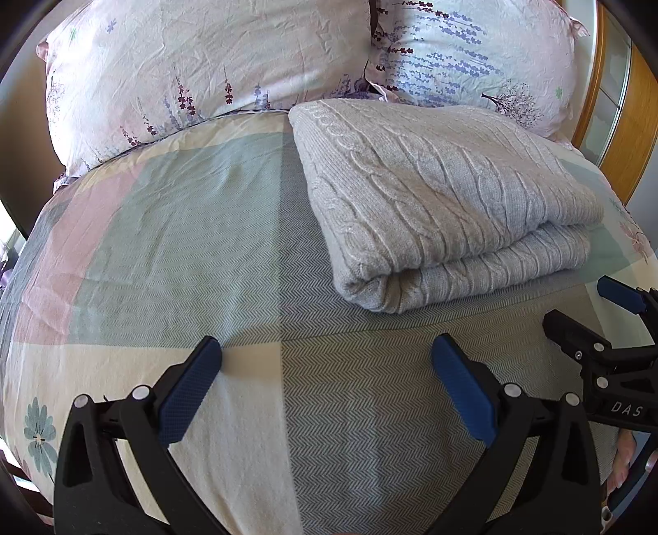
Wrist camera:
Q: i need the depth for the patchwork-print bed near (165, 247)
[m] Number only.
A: 0.133
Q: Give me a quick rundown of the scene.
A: A folded beige-grey cable-knit item sits on a bed with a multicoloured checked cover, with two floral pillows behind it. Black gripper jaws with dark blue pads reach in from the bottom and right edges.
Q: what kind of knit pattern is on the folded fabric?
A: Cable knit
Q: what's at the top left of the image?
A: A pillow
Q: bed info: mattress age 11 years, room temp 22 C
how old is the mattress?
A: 11 years
